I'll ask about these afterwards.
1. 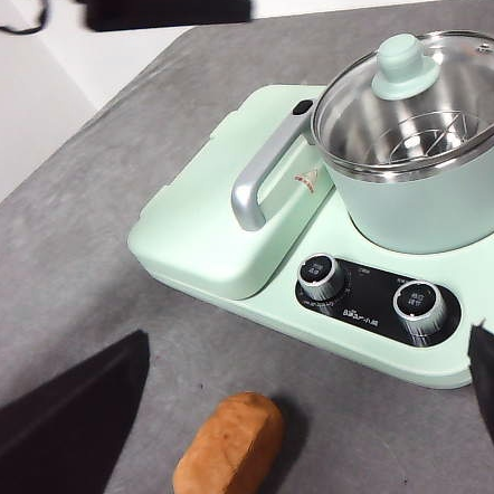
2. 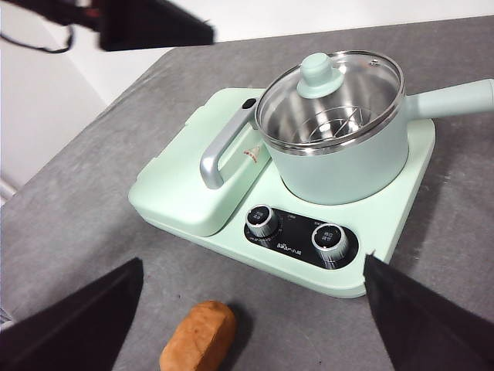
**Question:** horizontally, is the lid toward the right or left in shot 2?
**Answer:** right

